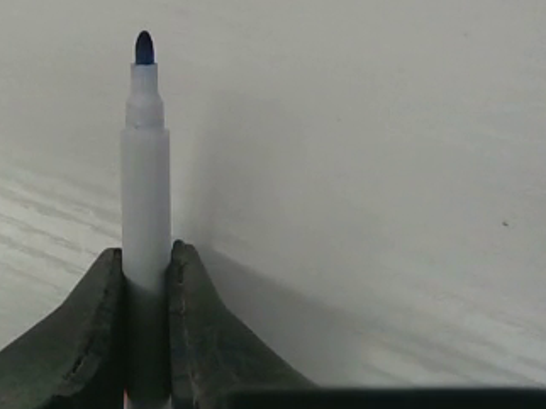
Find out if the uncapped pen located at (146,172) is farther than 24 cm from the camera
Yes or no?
no
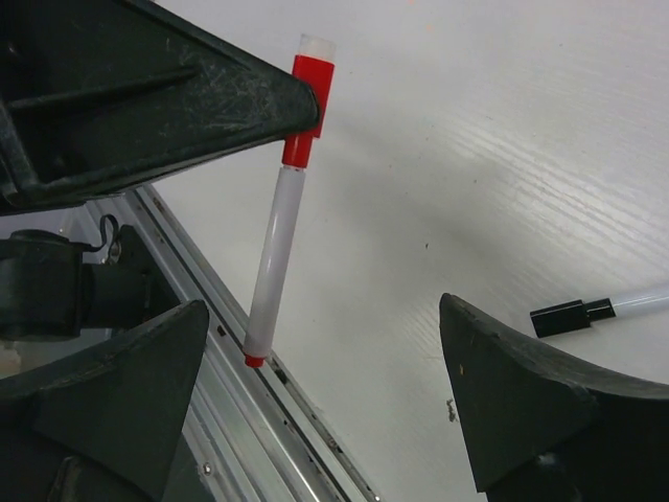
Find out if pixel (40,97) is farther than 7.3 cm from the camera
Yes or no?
yes
